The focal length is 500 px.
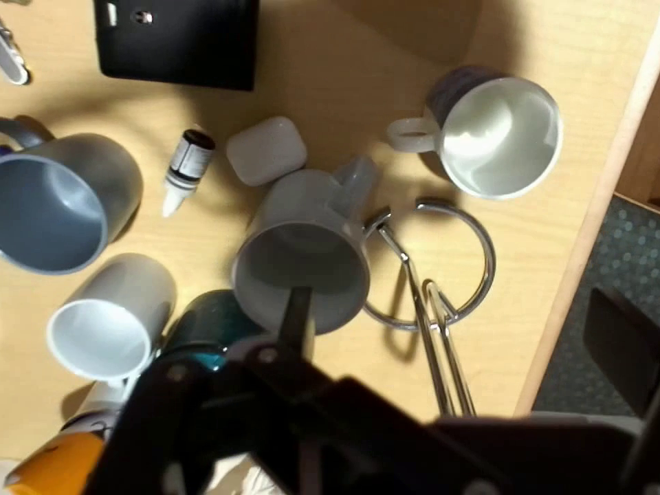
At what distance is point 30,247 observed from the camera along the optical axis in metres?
0.383

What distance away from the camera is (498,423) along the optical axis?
9.5 cm

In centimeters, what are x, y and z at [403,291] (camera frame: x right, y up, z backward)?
(6.9, -4.1, -47.4)

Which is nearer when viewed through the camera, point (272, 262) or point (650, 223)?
point (272, 262)

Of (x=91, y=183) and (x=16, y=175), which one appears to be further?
(x=16, y=175)

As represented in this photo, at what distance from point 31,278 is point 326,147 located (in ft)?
0.972

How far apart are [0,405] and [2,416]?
0.015 meters

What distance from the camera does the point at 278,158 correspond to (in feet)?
1.312

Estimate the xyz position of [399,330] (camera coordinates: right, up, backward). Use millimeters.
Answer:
(68, -82, -495)

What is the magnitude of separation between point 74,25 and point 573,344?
846 millimetres

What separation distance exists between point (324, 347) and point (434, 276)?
132mm

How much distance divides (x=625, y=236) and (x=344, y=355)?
54.4cm

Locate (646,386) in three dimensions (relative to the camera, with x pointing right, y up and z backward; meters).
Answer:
(0.080, -0.035, -0.124)

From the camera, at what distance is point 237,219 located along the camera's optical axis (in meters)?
0.442

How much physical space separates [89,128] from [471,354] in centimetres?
40.2

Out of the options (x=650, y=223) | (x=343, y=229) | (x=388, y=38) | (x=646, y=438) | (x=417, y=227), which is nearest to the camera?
(x=646, y=438)

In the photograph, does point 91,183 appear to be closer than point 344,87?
Yes

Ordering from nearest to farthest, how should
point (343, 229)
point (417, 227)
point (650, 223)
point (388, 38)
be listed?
point (343, 229), point (388, 38), point (417, 227), point (650, 223)

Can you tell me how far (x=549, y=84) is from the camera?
0.386 metres

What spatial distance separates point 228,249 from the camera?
45.6 centimetres

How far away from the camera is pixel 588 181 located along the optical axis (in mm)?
422

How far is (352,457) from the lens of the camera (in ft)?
0.272

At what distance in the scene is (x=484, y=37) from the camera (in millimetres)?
372
